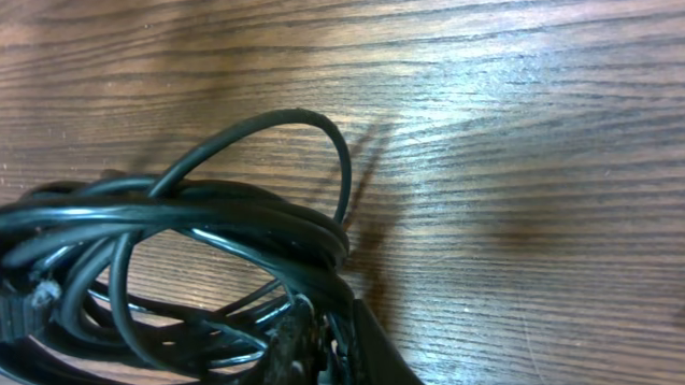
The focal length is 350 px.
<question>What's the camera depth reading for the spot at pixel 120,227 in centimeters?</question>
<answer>7.4 centimeters</answer>
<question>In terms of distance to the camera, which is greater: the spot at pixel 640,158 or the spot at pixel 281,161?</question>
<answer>the spot at pixel 281,161</answer>
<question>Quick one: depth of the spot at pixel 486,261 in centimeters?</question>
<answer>12.4 centimeters</answer>
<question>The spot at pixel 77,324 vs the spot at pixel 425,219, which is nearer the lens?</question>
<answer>the spot at pixel 77,324</answer>
